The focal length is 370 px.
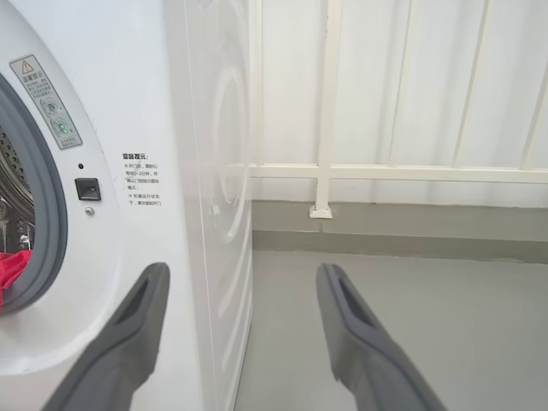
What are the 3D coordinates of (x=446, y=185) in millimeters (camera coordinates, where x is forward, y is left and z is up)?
(1235, -543, 63)

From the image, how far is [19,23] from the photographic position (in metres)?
0.268

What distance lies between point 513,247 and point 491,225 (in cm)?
9.1

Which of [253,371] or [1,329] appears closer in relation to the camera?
[1,329]

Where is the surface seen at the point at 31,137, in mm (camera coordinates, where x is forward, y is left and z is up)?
(307, 217, 61)

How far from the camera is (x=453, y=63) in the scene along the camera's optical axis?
1059 millimetres

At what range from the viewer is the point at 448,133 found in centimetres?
113.1

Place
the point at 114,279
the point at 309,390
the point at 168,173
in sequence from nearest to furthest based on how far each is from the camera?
the point at 168,173
the point at 114,279
the point at 309,390

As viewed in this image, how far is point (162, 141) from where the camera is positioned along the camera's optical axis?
285 millimetres

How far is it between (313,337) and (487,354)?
33.0cm

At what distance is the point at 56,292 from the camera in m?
0.376

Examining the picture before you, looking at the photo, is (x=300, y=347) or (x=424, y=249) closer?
(x=300, y=347)

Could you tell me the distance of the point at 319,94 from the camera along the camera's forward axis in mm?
1073

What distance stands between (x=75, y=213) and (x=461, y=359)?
0.737 metres

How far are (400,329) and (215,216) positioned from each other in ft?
1.895

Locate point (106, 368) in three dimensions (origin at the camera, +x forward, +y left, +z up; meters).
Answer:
(0.060, 0.029, -0.029)

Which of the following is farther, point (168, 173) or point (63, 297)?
point (63, 297)

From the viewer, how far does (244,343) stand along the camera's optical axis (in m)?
0.697

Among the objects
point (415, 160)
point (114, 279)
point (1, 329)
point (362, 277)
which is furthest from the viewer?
point (415, 160)

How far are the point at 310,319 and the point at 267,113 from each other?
1.968 ft

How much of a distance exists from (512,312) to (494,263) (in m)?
0.210

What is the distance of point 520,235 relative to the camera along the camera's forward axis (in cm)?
106.7

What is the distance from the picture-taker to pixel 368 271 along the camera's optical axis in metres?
1.013
